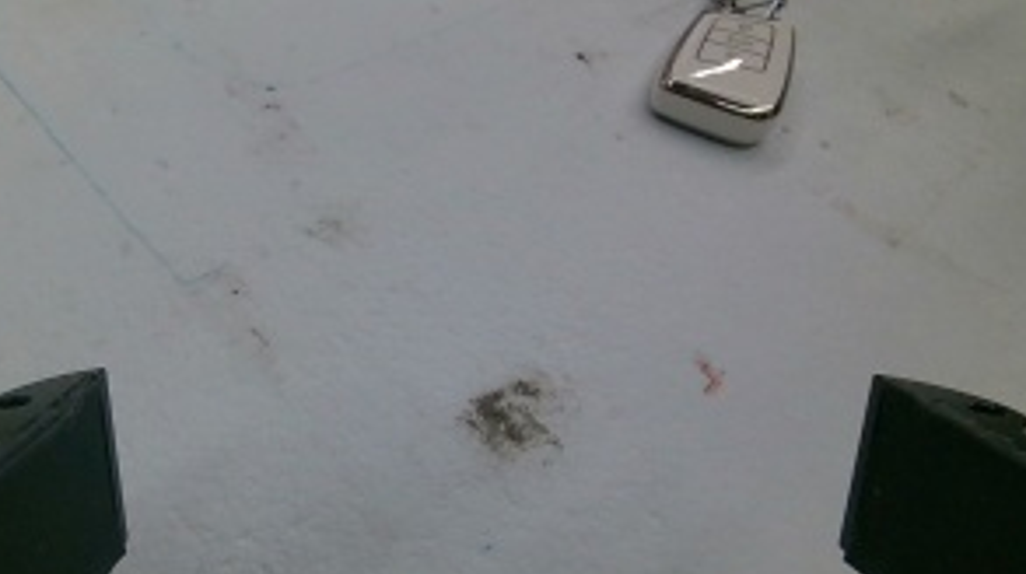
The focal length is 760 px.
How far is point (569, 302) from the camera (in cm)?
20.6
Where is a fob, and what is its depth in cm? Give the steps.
Position in the image: (730, 71)
Opposite edges: (675, 55), (785, 91)
Span in the image = sqrt((785 - 675)^2 + (91 - 55)^2) = 116 px
Actual span: about 3.8 cm
Depth = focal length * actual span / span in the image = 760 * 3.8 / 116 = 24.9 cm
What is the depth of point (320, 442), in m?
0.17
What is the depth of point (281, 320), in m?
0.19
